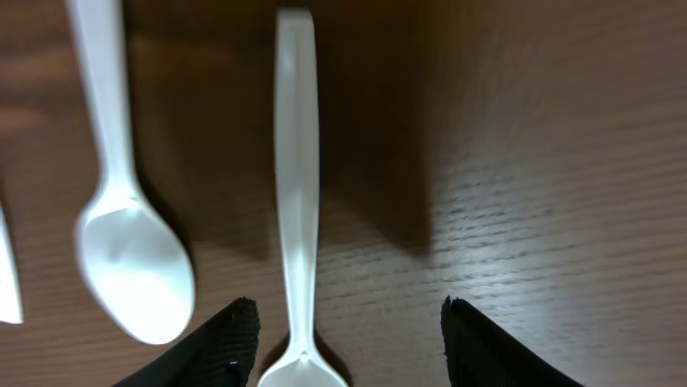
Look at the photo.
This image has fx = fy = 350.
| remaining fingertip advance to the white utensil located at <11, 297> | 0.025 m. |
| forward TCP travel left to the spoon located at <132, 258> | 0.020 m. |
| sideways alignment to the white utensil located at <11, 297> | Left: 0.121 m. |
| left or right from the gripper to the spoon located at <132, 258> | Left. |
